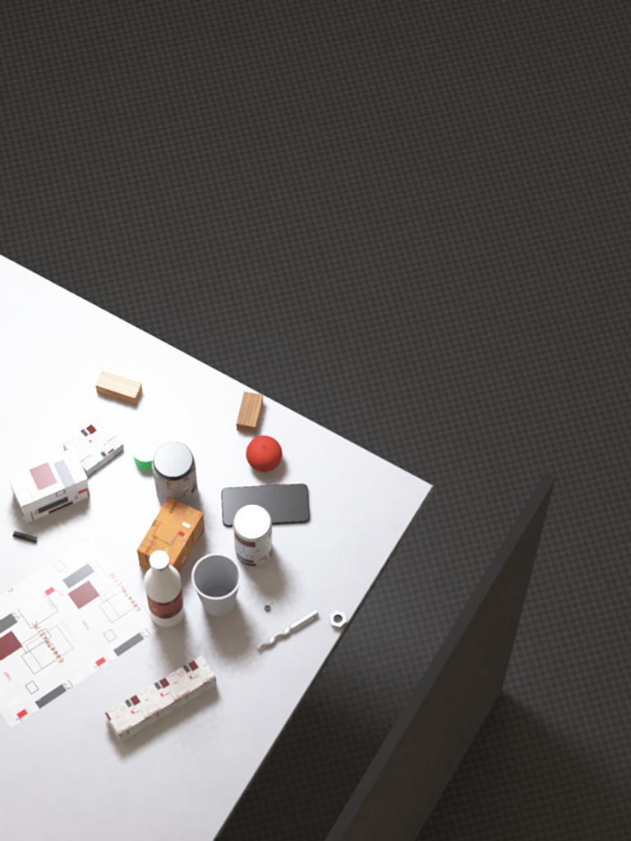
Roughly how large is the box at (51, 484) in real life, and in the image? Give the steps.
Real size ≈ 12.5 cm
Opposite edges: (16, 500), (83, 471)
Size in the image = √((83 − 16)² + (500 − 471)²) = 73 px
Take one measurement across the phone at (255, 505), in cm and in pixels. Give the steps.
Real size ≈ 15.0 cm
Opposite edges: (222, 507), (308, 503)
Size in the image = √((308 − 222)² + (507 − 503)²) = 86 px
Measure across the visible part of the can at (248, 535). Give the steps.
Real size ≈ 6.5 cm
Opposite edges: (233, 536), (271, 534)
Size in the image = √((271 − 233)² + (536 − 534)²) = 38 px
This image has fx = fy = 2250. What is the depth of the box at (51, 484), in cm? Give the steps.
Depth = focal length × real size ÷ size in the image = 2250 × 12.5 ÷ 73 = 385.3 cm
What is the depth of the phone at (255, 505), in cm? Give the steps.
Depth = focal length × real size ÷ size in the image = 2250 × 15.0 ÷ 86 = 392.4 cm
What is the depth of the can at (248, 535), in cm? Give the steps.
Depth = focal length × real size ÷ size in the image = 2250 × 6.5 ÷ 38 = 384.9 cm
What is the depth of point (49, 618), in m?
3.828
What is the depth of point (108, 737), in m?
3.739
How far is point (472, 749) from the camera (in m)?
4.583
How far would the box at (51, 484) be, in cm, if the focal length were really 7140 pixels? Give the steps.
Depth = focal length × real size ÷ size in the image = 7140 × 12.5 ÷ 73 = 1222.6 cm
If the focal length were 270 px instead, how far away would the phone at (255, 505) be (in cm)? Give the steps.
Depth = focal length × real size ÷ size in the image = 270 × 15.0 ÷ 86 = 47.1 cm
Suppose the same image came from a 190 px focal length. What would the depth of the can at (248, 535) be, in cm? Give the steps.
Depth = focal length × real size ÷ size in the image = 190 × 6.5 ÷ 38 = 32.5 cm
